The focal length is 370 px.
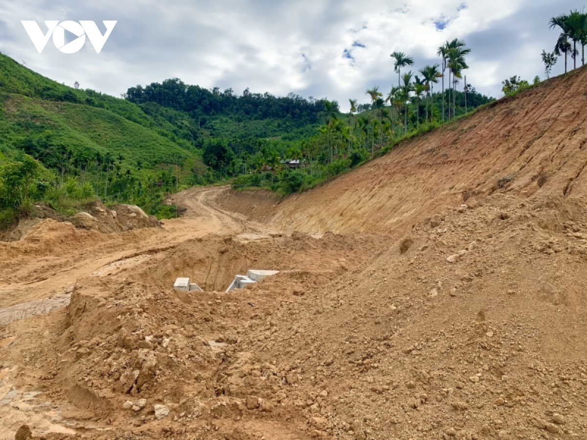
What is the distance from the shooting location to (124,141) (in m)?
59.8

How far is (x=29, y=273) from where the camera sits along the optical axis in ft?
37.1

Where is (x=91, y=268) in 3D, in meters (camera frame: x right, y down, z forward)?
(-6.55, 1.56, 12.12)

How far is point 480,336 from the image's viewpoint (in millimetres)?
3787

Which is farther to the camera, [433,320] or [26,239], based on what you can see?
[26,239]

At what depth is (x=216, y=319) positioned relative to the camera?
661 cm

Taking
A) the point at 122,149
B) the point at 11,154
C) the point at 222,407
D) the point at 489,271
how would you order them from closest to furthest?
the point at 222,407 → the point at 489,271 → the point at 11,154 → the point at 122,149

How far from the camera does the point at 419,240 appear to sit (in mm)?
6508

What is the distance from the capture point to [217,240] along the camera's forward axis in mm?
13039

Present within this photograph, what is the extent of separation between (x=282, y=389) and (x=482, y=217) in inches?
174

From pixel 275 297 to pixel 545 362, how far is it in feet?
16.6

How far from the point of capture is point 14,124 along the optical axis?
48156mm

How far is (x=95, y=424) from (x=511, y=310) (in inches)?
178

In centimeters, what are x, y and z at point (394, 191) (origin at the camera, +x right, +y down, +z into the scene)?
(540, -151, 2005)

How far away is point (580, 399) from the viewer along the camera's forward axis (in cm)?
298

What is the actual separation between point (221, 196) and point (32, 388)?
3914 cm

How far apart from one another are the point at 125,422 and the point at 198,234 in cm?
1706

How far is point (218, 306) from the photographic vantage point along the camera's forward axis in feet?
23.4

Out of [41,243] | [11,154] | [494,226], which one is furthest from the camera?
[11,154]

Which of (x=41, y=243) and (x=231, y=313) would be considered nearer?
(x=231, y=313)

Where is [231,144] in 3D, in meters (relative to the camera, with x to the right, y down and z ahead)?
(-10.85, -13.17, 65.50)

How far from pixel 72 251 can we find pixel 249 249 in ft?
24.3

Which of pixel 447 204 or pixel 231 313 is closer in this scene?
pixel 231 313
